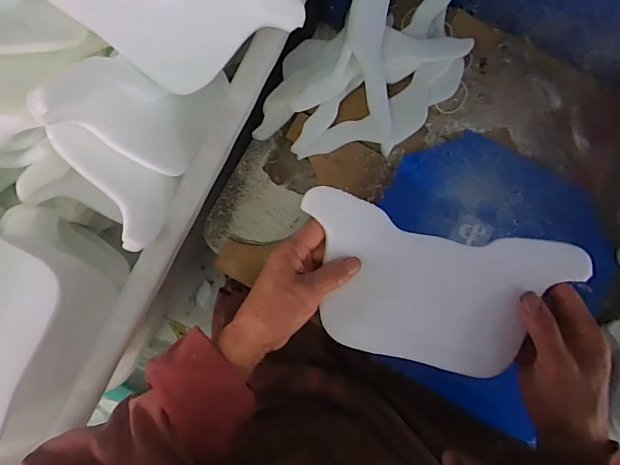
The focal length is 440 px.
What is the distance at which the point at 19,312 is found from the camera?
1.147 feet

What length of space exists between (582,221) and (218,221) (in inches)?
17.88

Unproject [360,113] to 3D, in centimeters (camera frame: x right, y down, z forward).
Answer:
(6.2, -15.1, 57.2)

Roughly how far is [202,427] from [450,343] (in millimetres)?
234

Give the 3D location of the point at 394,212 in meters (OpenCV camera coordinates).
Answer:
(0.106, -0.025, 0.584)

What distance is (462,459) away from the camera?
566 millimetres

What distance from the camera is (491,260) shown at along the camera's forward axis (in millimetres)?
424

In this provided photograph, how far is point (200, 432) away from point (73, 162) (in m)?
0.263

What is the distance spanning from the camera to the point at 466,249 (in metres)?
0.425

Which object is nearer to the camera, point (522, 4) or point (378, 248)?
point (378, 248)

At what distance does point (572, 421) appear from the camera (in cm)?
38.9

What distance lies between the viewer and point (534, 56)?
24.74 inches

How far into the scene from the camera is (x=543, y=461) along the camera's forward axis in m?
0.413

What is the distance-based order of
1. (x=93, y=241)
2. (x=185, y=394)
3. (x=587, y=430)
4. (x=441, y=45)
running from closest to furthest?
(x=185, y=394) < (x=587, y=430) < (x=93, y=241) < (x=441, y=45)

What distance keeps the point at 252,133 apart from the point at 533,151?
0.374m

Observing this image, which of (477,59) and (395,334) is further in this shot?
(477,59)

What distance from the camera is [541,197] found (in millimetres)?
600

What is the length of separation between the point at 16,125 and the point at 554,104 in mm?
650

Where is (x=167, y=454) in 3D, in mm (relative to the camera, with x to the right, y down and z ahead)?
(-115, 179, 342)

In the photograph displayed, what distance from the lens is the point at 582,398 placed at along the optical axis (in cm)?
38.7

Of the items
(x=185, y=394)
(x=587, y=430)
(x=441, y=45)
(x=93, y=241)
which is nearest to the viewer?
(x=185, y=394)

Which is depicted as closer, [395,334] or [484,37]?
[395,334]

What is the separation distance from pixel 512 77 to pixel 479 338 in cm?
38.7
